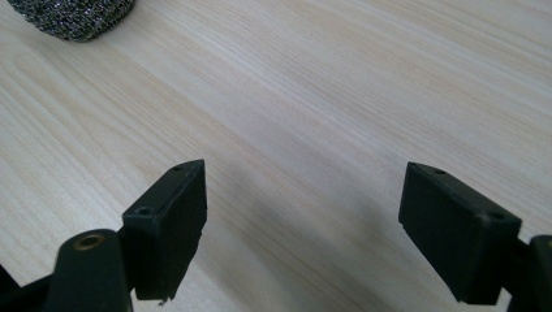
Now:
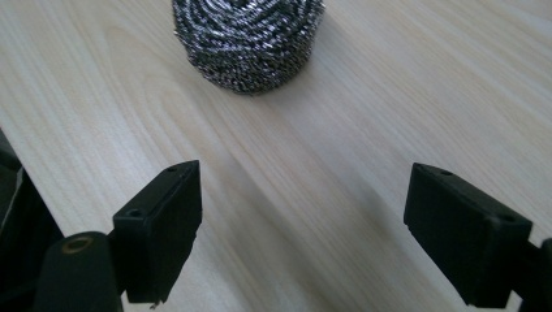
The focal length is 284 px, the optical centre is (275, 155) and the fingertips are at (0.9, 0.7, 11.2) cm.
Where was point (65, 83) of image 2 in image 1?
out of view
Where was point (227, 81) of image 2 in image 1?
[54, 24]
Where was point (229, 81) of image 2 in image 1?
[56, 23]
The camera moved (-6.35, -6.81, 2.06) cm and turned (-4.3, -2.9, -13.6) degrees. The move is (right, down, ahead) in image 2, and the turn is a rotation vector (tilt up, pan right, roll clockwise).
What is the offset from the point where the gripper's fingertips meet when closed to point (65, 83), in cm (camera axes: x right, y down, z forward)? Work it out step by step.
Same point in image 1: out of view, so can't triangulate
Depth ≈ 14.0 cm
Right of the camera ≈ -10.5 cm
Down from the camera ≈ -3.6 cm
From the fingertips = (right, down, depth) − fingertips = (-10.5, -3.6, 14.0) − (0.9, 0.7, 11.2) = (-11.4, -4.3, 2.8) cm
If I closed now, would that point be between the fingertips? no
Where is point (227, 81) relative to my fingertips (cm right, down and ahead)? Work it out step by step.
Same point in image 1: (54, 24)
Lens distortion: small
Without the rotation = (54, 24) rotated by (4.3, 2.9, 13.6) degrees = (106, -45)
Disparity in y = -45 − 81 = -126 px
Pixels from centre = -45 − 155 = -200 px
Depth = (focal length × move down − pixels from centre × move ahead) / disparity = (284 × (-6.81) − (-200) × 2.06) / (-126) = (-1934.04 − (-412)) / (-126) = -1522.04 / (-126) = 12.1 cm
Right of the camera = (x − centre x) × depth / focal length = (227 − 275) × 12.1 / 284 = -2.0 cm
Down from the camera = (y − centre y) × depth / focal length = (81 − 155) × 12.1 / 284 = -3.2 cm
From the fingertips = (right, down, depth) − fingertips = (-2.0, -3.2, 12.1) − (0.9, 0.7, 11.2) = (-2.9, -3.9, 0.9) cm
If I closed now, would that point be between the fingertips? no
